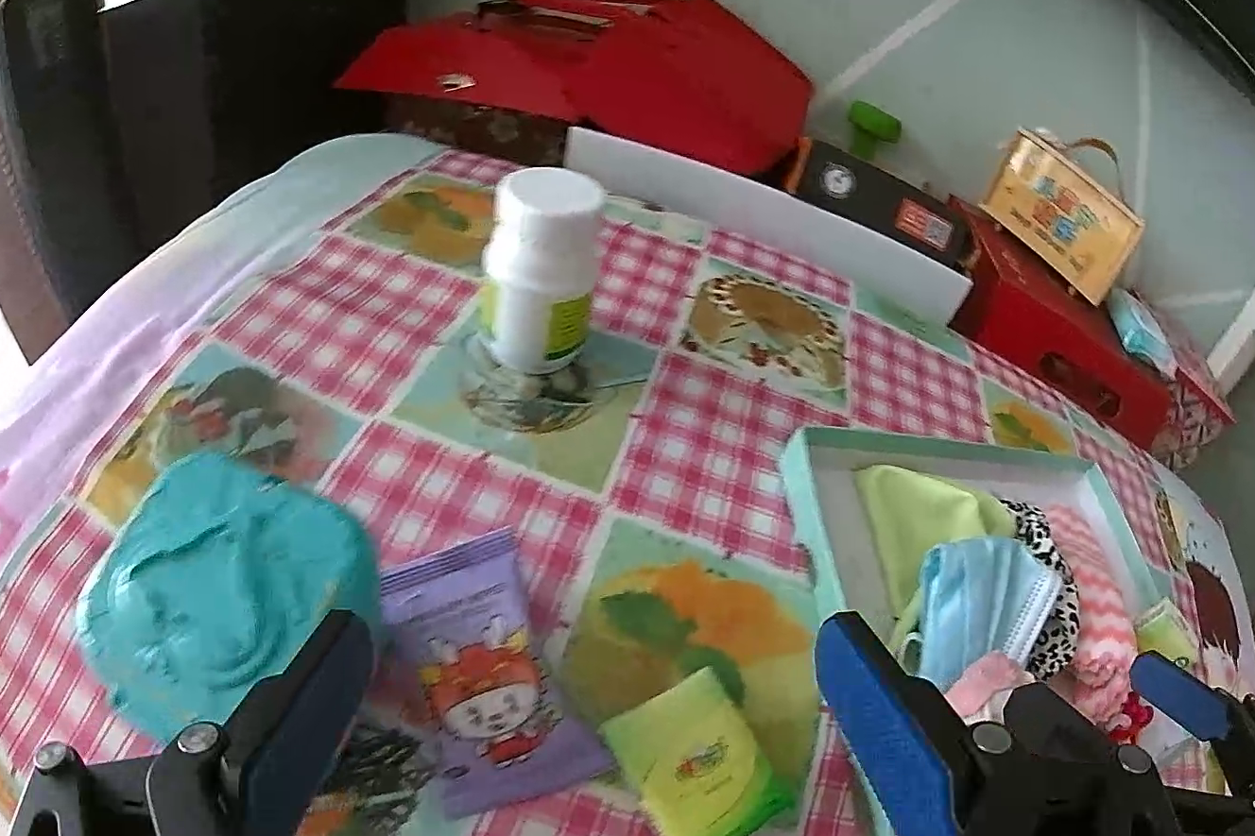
Is the white bottle at pixel [547, 211] more than 1 inch in width? Answer yes or no. yes
Image-space vertical direction needed to move the purple packet at pixel [453, 607] onto the white bottle at pixel [547, 211]: up or down? up
